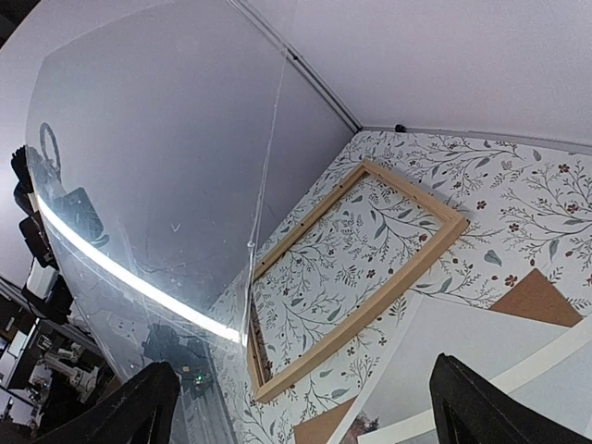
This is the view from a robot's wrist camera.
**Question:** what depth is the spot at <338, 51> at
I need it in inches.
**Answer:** Its depth is about 26.0 inches.

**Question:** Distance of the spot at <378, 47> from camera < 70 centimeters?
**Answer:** yes

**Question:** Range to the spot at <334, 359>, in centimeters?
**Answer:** 44.9 centimeters, roughly.

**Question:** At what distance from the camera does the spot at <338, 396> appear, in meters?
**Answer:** It's about 0.398 meters away.

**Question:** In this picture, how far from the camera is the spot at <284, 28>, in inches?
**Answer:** The depth is 28.2 inches.

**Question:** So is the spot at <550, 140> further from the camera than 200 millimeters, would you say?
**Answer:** yes

